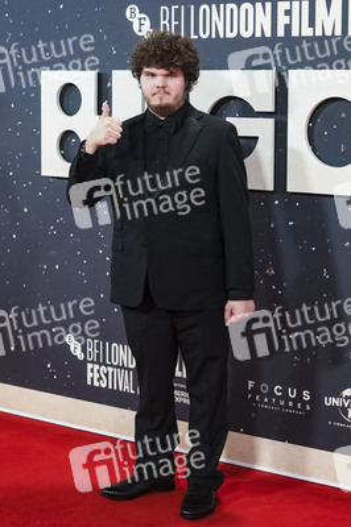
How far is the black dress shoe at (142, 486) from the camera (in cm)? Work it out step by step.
Opposite edges: (101, 495), (174, 478)
Actual size across the view ≈ 30.5 cm
Size in the image = √((174 − 101)² + (495 − 478)²) = 75 px
Focal length ≈ 780 px
Distance from the camera = focal length × actual size ÷ size in the image = 780 × 30.5 ÷ 75 = 317.2 cm
